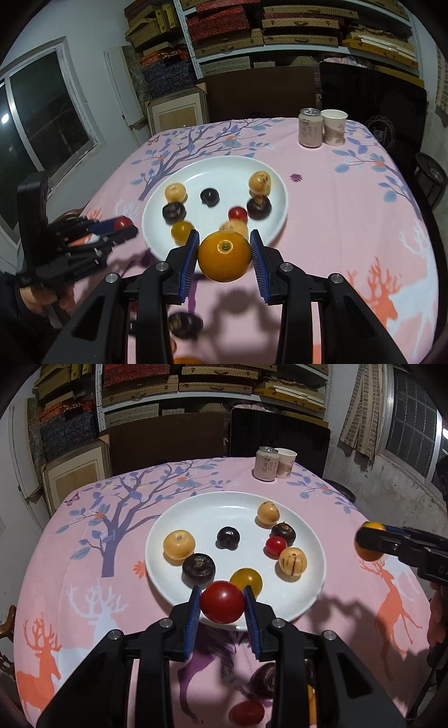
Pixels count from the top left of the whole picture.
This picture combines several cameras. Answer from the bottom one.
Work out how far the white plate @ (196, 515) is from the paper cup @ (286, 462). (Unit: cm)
approximately 32.6 centimeters
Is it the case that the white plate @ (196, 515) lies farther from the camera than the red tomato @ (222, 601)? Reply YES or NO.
YES
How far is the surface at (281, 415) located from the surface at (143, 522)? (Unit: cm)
approximately 130.7 centimeters
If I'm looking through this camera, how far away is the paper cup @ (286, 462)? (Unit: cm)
approximately 42.8 centimeters
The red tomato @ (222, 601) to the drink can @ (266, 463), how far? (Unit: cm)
approximately 41.7 centimeters
